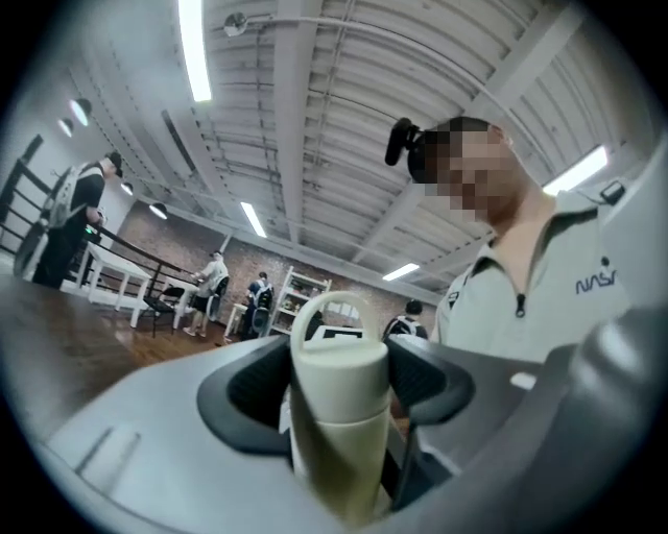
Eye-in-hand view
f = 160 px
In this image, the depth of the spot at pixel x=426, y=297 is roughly 4.37 meters.
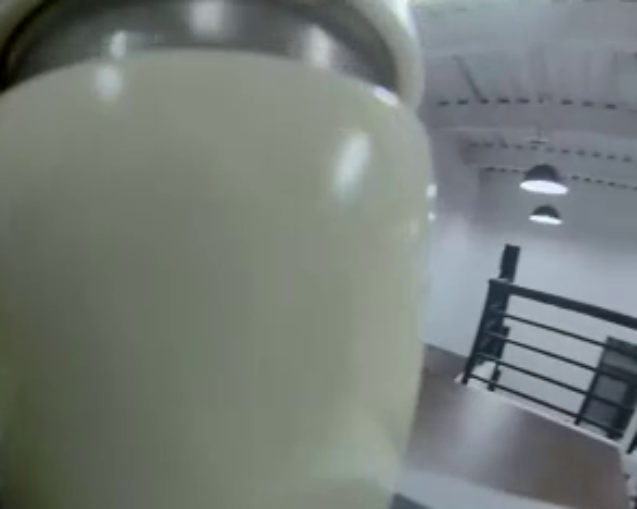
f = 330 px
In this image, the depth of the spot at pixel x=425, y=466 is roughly 0.56 meters.
